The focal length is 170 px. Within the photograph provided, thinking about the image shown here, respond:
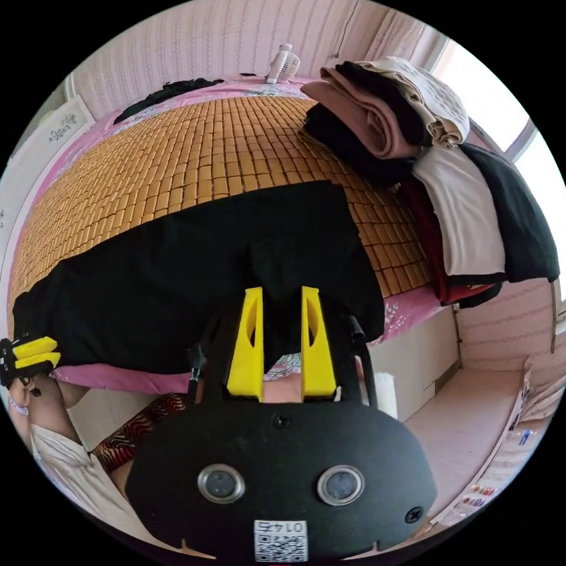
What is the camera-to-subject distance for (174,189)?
9.19 inches

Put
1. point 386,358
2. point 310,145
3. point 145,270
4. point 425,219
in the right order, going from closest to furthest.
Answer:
1. point 145,270
2. point 425,219
3. point 310,145
4. point 386,358

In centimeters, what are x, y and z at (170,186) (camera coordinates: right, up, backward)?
(-20.1, 17.4, -23.5)

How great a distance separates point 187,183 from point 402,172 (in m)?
0.391

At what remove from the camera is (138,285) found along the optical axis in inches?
6.94

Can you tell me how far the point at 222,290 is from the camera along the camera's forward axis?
0.191 meters

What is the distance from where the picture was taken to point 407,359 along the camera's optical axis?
777 millimetres

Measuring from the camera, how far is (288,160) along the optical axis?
28.6 centimetres

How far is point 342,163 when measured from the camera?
12.22 inches

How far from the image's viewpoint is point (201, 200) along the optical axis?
0.231 metres

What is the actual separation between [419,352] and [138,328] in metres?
1.294

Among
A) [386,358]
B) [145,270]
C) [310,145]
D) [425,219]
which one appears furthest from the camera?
[386,358]

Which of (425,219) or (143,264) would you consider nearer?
(143,264)

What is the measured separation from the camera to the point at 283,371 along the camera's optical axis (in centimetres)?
20.4

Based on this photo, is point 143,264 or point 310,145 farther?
point 310,145

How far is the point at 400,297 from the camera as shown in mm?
234

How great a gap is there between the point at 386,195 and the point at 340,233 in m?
0.192

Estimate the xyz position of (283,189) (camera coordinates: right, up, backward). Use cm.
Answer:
(0.1, 15.0, -24.8)

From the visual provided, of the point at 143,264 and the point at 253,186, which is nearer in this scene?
the point at 143,264

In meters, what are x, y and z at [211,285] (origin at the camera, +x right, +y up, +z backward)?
(-0.086, -0.003, -0.191)

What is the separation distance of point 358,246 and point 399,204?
0.655 feet

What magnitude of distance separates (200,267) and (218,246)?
1.41 inches

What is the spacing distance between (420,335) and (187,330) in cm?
123.7
